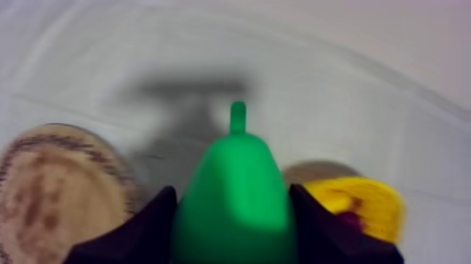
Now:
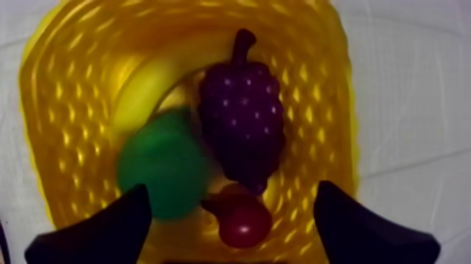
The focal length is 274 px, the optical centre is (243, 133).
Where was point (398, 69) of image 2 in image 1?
[411, 222]
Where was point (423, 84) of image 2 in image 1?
[423, 231]
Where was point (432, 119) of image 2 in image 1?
[422, 251]
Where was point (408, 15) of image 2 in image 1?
[427, 189]
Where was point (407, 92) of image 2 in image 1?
[413, 235]
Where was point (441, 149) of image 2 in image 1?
out of view
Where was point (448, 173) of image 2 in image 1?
out of view
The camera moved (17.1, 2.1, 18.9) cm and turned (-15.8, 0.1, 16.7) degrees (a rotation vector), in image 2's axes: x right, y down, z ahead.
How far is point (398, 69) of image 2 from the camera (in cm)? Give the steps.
Match in image 1: (411, 222)
Lens distortion: too large to triangulate
Estimated depth ≈ 27.0 cm
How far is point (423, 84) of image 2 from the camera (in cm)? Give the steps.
Match in image 1: (423, 231)
Lens distortion: too large to triangulate
Estimated depth ≈ 28.1 cm
